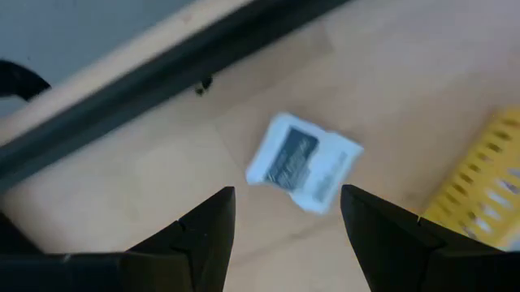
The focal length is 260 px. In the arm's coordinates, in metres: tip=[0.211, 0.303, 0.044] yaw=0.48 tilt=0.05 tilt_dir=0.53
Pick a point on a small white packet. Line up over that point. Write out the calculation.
Small white packet: pixel (302, 162)
Spot straight below the gripper: (276, 158)
Gap right in the image: about 0.015 m
Gap up in the image: about -0.004 m
Image right, in the arm's axes = (cos(yaw), sin(yaw)) = (cos(0.48), sin(0.48)) = (0.887, 0.462)
Image up, in the arm's axes = (-sin(yaw), cos(yaw)) = (-0.462, 0.887)
Move = gap right * image right + gap up * image up = 0.015 * (0.887, 0.462) + (-0.004) * (-0.462, 0.887) = (0.015, 0.003) m
New position = tip + move = (0.211, 0.303) + (0.015, 0.003) = (0.226, 0.306) m
Length of the move = sqrt(0.015^2 + 0.003^2) = 0.015 m
Lined up before moving (within 0.02 m)? 0.015 < 0.02, so yes
